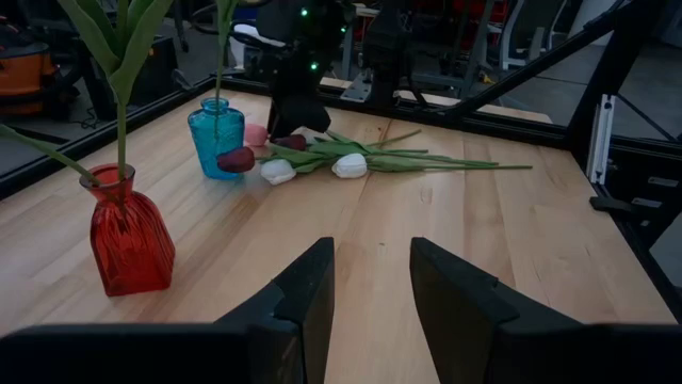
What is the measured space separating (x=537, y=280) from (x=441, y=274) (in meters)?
0.349

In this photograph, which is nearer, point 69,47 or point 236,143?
point 236,143

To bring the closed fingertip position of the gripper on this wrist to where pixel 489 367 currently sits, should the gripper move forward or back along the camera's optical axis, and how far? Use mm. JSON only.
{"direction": "back", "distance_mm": 49}

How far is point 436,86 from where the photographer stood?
2.883 m

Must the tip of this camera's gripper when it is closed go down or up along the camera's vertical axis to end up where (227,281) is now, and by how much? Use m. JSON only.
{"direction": "down", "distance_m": 0.064}

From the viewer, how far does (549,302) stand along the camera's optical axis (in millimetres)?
342

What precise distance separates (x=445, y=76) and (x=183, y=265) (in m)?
2.853

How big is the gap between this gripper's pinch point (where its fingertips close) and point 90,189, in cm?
25.4

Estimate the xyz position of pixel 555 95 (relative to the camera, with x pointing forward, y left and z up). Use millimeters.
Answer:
(3416, -2125, 995)

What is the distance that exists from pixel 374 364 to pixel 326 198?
8.84 inches

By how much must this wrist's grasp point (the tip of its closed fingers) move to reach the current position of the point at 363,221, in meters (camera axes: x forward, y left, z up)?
(0.312, -0.015, -0.013)

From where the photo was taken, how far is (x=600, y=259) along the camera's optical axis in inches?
15.74

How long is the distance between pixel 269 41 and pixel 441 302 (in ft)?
1.333

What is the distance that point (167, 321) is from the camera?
11.67 inches

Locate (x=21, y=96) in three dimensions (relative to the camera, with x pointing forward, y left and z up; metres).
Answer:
(2.133, 2.005, 0.615)

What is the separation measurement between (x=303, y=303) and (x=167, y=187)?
444 mm

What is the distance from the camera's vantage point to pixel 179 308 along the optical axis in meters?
0.304

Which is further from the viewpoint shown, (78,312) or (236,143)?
(236,143)

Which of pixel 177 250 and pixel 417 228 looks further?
pixel 417 228

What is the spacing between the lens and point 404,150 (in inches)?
22.70

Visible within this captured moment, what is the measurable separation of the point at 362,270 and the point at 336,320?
0.067m

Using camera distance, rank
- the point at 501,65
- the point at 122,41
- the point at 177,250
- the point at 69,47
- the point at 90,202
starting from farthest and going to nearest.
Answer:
the point at 501,65 > the point at 69,47 > the point at 90,202 > the point at 177,250 > the point at 122,41

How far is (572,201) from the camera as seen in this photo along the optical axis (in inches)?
19.60

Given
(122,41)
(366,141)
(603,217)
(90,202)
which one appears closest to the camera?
(122,41)

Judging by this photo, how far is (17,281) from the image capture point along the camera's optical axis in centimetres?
31.3

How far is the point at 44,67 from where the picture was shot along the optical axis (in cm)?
220.0

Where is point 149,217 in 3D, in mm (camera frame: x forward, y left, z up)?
(301, 170, -19)
